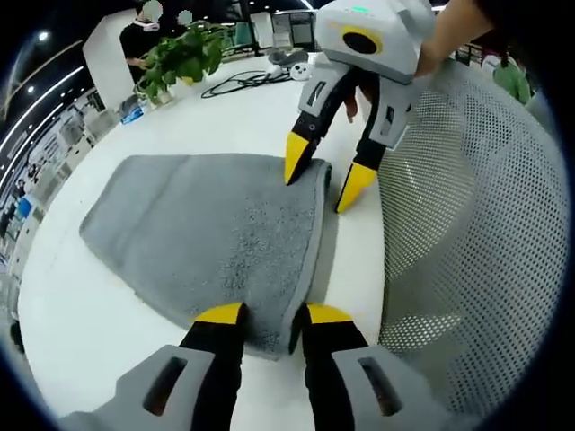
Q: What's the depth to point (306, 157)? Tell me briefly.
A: 17.1cm from the camera.
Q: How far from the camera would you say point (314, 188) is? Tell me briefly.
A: Around 16.8cm.
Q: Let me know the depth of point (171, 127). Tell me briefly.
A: The depth is 36.2cm.
